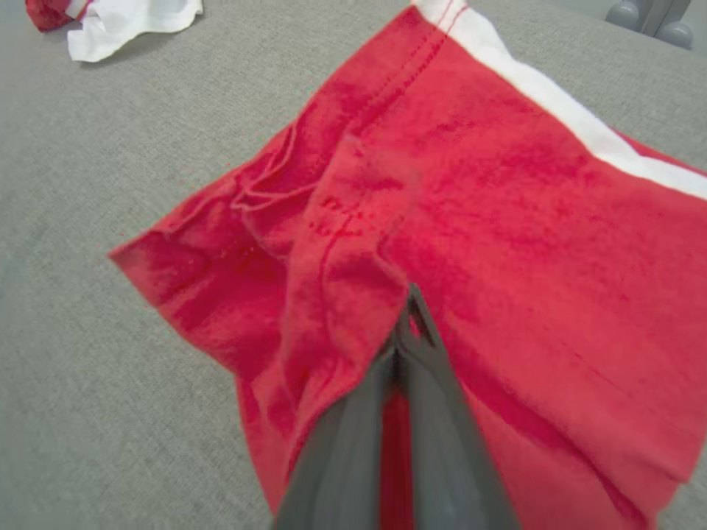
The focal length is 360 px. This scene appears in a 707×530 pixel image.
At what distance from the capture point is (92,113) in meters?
0.252

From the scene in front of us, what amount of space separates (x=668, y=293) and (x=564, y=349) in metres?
0.036

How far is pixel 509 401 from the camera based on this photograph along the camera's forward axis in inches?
3.86

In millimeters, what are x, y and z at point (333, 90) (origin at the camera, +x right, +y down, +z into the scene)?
(-6, -58, 120)

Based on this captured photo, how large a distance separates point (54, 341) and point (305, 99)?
0.183 meters

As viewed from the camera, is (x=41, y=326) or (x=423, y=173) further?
(x=41, y=326)

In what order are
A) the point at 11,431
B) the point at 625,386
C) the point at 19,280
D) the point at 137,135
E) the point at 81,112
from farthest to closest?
the point at 81,112 → the point at 137,135 → the point at 19,280 → the point at 11,431 → the point at 625,386

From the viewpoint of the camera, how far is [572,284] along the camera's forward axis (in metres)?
0.107

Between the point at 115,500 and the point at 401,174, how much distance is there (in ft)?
0.551

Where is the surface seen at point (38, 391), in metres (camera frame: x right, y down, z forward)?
(-0.147, 0.059, 0.177)

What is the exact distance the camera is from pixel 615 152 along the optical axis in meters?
0.111

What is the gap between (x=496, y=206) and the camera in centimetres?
11.6

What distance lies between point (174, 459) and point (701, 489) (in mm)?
189

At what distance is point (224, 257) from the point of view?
11.6 cm

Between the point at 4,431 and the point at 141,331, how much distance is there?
83mm

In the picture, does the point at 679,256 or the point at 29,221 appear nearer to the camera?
the point at 679,256

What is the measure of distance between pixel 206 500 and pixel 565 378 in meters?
0.134

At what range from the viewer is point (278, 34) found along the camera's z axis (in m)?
0.255

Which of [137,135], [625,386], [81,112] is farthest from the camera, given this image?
[81,112]

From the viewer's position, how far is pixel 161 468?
0.484 ft

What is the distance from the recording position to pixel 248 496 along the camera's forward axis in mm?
136

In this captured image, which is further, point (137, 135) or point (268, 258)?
point (137, 135)

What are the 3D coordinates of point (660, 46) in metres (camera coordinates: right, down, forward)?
(0.199, -0.143, 0.213)
